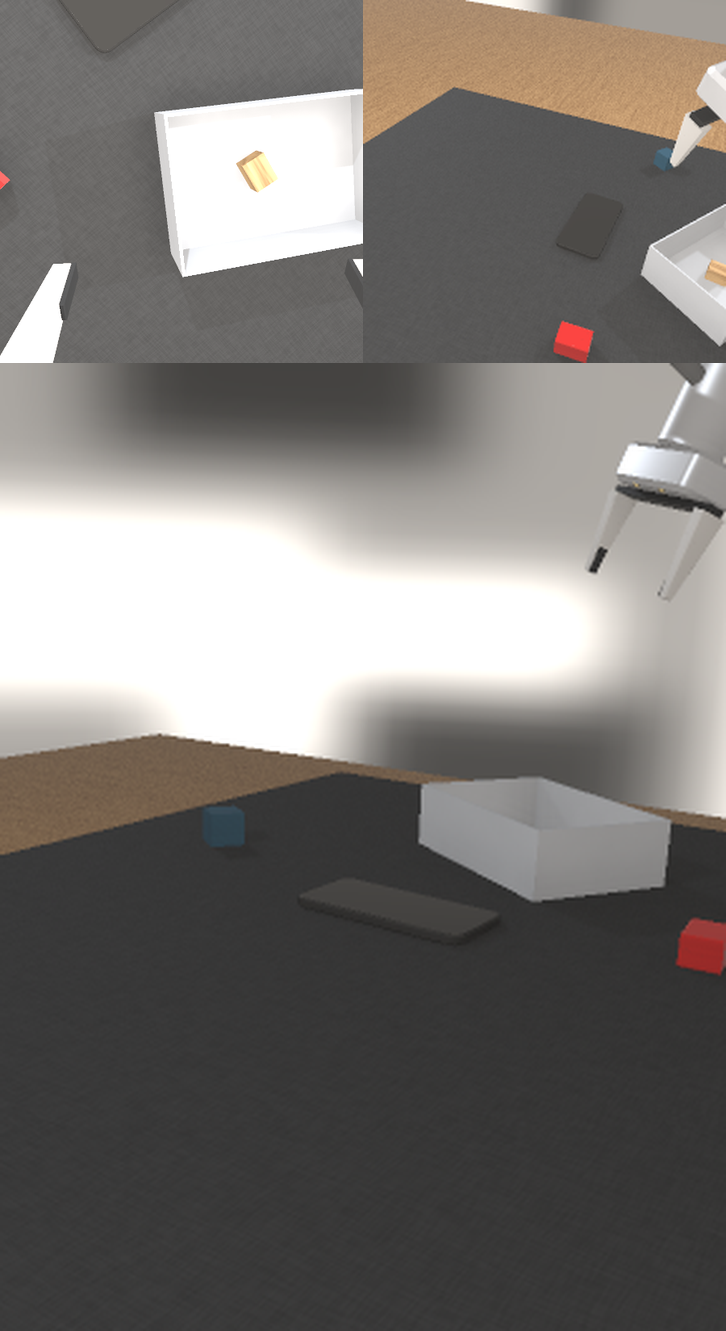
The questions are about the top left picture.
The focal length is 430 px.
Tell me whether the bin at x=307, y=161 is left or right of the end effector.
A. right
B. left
A
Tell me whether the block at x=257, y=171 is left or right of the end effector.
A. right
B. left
A
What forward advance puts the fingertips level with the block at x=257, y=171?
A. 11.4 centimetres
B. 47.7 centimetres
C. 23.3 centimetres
C
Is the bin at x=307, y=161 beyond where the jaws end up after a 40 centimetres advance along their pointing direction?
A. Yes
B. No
B
